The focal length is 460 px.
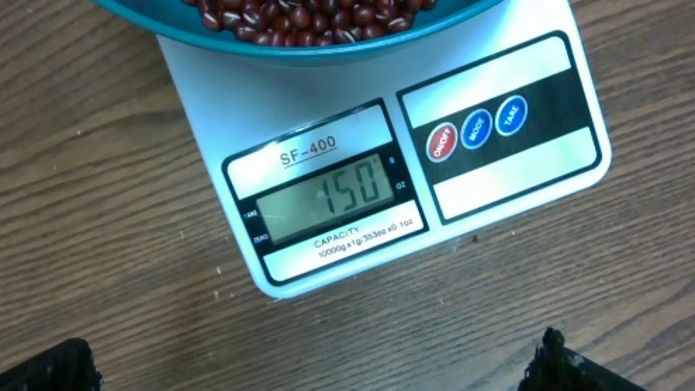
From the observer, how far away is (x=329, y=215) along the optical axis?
18.2 cm

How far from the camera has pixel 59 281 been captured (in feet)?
0.647

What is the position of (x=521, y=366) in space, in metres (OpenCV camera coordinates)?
(0.076, 0.075, 0.201)

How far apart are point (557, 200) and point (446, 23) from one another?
13.2 centimetres

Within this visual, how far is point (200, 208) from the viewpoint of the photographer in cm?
19.8

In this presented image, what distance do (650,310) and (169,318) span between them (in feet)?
0.690

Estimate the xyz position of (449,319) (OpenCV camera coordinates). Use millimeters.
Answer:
(44, 54, 201)

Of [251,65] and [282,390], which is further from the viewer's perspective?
[282,390]

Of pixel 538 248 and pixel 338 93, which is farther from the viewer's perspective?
pixel 538 248

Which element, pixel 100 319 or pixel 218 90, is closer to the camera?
pixel 218 90

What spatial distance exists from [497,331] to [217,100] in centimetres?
15.3

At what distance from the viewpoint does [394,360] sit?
200mm

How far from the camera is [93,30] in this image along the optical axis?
0.197 metres

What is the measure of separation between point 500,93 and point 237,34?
0.332 feet

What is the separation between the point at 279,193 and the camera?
180 mm

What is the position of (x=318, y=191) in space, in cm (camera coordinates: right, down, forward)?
(-1.2, -0.1, 18.1)

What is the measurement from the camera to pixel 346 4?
14.7 centimetres

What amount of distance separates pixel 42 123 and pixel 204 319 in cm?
11.4

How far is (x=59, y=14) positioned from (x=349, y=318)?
0.187 m

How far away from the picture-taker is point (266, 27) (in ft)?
0.481

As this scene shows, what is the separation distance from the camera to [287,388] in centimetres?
19.9
